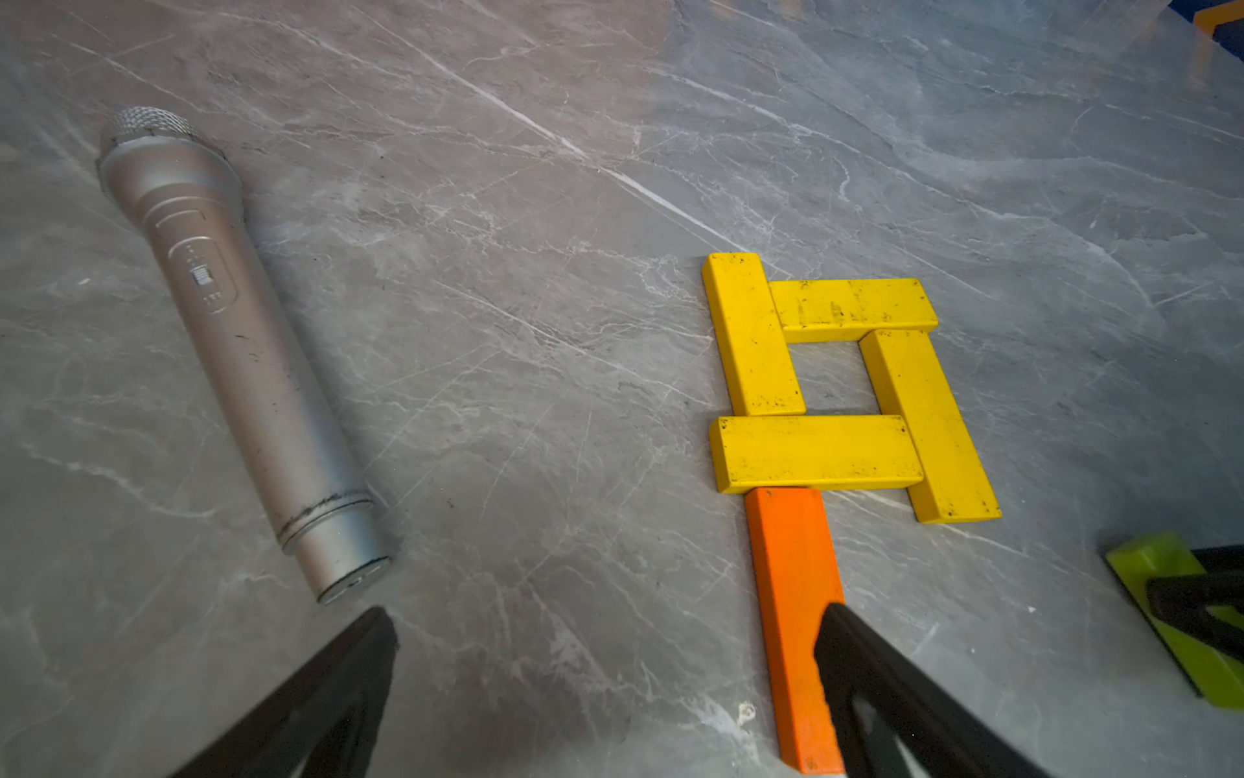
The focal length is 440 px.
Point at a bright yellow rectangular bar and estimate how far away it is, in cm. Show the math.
Position in the image: (823, 452)
Edge pixels: (712, 456), (915, 449)
Size in pixels = √((915 − 712)² + (456 − 449)²) = 203 px
Real size ≈ 9.4 cm
Depth = focal length × real size ÷ size in pixels = 440 × 9.4 ÷ 203 = 20.4 cm
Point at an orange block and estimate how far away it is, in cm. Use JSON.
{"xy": [792, 544], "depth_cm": 17.7}
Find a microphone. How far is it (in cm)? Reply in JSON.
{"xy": [170, 182], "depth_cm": 18.9}
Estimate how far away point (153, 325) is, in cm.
20.4
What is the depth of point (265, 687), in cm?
15.1
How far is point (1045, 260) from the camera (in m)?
0.285
